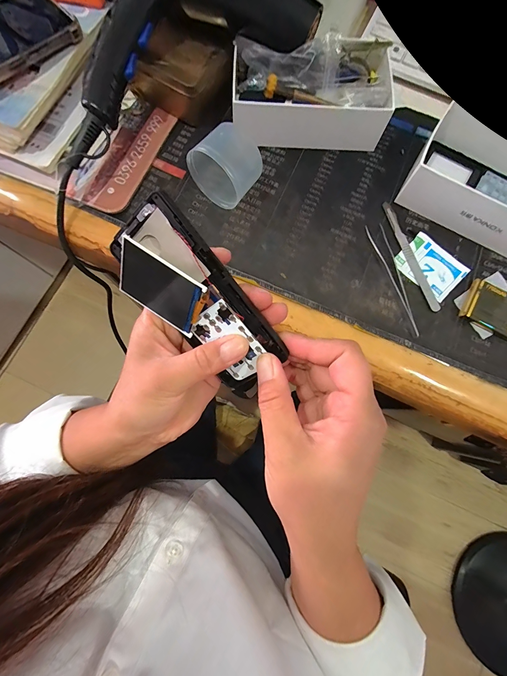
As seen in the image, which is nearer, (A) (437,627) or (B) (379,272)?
(B) (379,272)

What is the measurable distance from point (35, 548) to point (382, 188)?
429mm

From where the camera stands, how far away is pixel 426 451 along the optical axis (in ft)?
3.229

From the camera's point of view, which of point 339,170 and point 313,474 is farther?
point 339,170

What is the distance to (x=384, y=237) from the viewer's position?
1.076 ft

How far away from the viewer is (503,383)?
0.981ft

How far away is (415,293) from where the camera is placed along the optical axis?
0.315 metres

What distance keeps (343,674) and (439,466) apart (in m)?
1.006

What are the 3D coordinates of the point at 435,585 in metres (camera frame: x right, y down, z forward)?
(0.555, 0.754, 0.909)

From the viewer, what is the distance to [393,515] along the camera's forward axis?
38.51 inches

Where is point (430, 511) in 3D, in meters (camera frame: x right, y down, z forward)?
(0.579, 0.567, 0.975)

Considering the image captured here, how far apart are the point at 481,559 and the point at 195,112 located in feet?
4.424

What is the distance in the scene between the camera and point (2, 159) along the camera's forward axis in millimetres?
329

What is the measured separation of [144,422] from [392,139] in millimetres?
418

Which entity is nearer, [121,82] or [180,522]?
[180,522]

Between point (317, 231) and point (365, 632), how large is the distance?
33.5 centimetres

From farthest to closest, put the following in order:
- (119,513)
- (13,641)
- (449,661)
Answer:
(449,661), (119,513), (13,641)

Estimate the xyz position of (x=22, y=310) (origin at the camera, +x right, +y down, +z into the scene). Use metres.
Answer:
(-0.762, -0.091, 0.985)

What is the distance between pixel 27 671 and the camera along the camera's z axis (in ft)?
0.462

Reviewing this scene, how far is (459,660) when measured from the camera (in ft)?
2.845

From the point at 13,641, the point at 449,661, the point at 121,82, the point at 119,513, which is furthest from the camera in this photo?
the point at 449,661

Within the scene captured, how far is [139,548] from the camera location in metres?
0.212

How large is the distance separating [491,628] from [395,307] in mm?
1197
